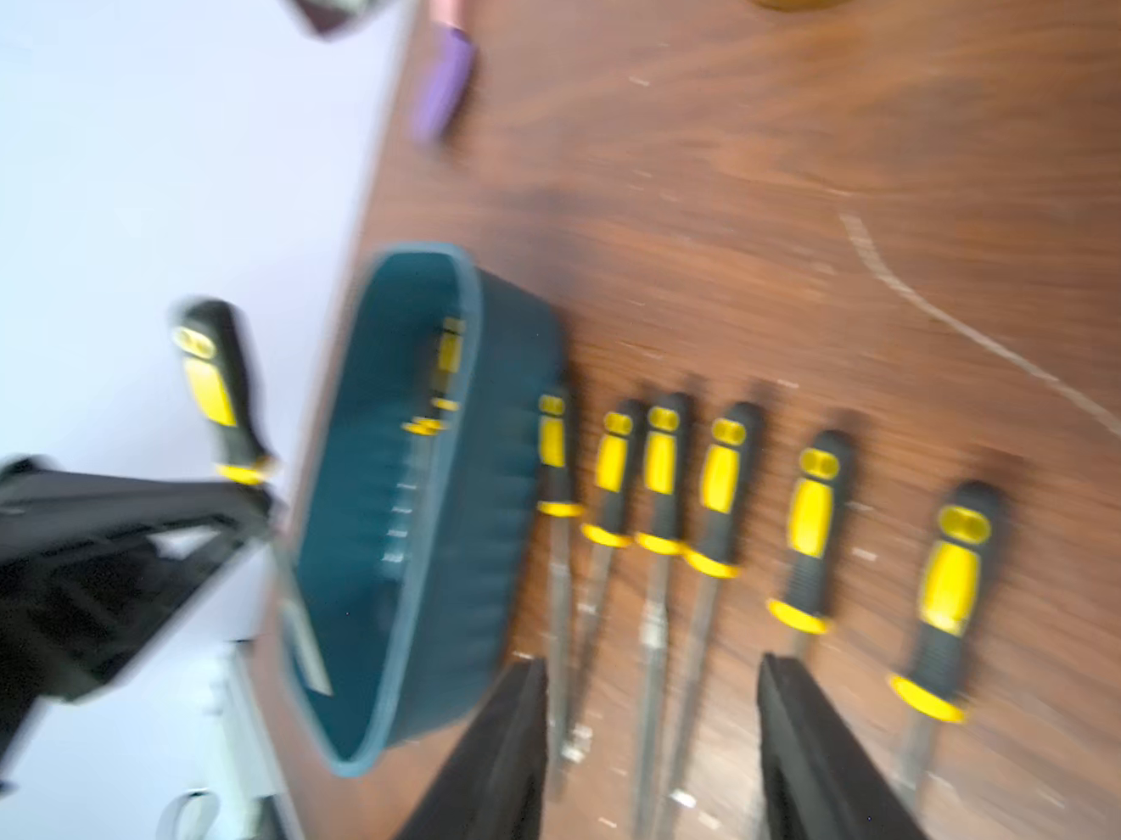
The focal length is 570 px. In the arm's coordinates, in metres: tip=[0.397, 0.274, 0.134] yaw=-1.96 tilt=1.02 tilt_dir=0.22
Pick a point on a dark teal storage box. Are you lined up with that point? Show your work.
Dark teal storage box: pixel (445, 526)
Spot straight below the gripper: (900, 640)
Offset right in the picture: about -0.181 m
Offset up in the picture: about 0.035 m
Picture right, in the arm's axes = (cos(yaw), sin(yaw)) = (cos(-1.96), sin(-1.96)) = (-0.379, -0.925)
Picture up, in the arm's axes = (-sin(yaw), cos(yaw)) = (0.925, -0.379)
Move = offset right * picture right + offset up * picture up = -0.181 * (-0.379, -0.925) + 0.035 * (0.925, -0.379) = (0.101, 0.154) m
New position = tip + move = (0.397, 0.274) + (0.101, 0.154) = (0.498, 0.428) m
Length of the move = sqrt(0.101^2 + 0.154^2) = 0.184 m
Lined up (within 0.02 m)? 0.184 >= 0.02, so no
